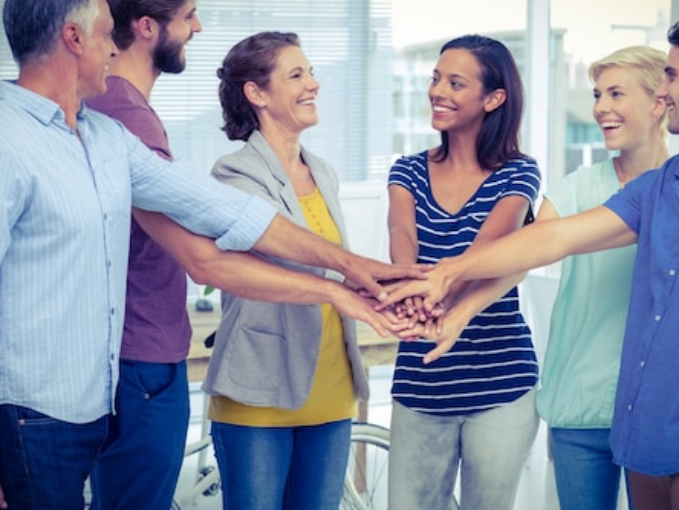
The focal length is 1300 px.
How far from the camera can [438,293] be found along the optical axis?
2586mm

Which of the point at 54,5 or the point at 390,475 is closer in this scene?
the point at 54,5

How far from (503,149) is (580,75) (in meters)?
4.24

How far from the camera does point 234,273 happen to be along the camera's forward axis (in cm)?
251

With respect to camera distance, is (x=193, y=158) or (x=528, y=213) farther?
(x=193, y=158)

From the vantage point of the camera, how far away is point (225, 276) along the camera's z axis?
251cm

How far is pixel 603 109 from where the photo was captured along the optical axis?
106 inches

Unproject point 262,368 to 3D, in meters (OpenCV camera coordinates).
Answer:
(-0.16, 0.23, 2.64)

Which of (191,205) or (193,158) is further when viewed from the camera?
(193,158)

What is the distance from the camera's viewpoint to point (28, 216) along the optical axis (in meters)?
2.04

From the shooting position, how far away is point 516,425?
2.65 meters

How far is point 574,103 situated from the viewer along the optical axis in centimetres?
692

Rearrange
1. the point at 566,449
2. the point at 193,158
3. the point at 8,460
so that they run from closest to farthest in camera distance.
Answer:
the point at 8,460 → the point at 566,449 → the point at 193,158

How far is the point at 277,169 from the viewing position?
272cm

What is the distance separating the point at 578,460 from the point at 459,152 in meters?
0.69

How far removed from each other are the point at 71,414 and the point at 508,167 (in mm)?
1103

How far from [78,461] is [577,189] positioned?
3.84 feet

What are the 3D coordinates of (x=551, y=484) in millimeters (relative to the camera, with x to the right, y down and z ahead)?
(894, 968, 5476)

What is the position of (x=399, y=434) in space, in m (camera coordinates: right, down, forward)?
(0.12, 0.37, 2.68)

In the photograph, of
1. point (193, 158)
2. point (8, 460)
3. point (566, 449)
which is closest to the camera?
point (8, 460)

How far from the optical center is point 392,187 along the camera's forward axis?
2787 millimetres

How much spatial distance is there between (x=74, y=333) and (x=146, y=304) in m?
0.51

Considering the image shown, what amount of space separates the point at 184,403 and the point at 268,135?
23.7 inches
